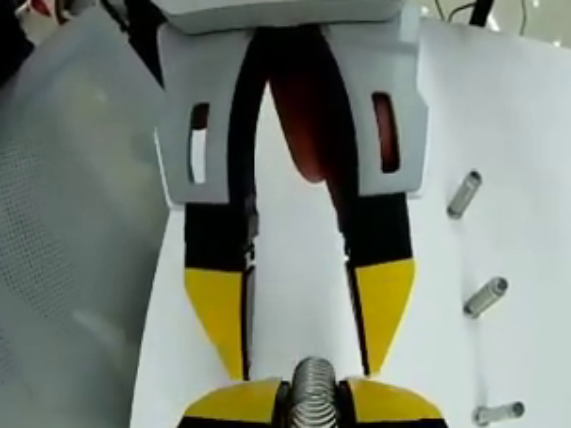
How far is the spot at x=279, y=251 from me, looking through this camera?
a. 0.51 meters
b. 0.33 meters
b.
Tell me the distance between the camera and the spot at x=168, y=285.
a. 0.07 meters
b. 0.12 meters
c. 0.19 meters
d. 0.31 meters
d.
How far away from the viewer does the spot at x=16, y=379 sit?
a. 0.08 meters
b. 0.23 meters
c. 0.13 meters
b.
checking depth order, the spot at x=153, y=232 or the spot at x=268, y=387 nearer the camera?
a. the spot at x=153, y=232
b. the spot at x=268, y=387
b.
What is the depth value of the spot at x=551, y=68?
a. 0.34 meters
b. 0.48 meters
b.
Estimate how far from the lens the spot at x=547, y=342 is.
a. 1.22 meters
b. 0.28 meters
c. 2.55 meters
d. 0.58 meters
b.
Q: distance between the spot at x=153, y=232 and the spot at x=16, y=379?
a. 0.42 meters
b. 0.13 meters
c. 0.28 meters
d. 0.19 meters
d.
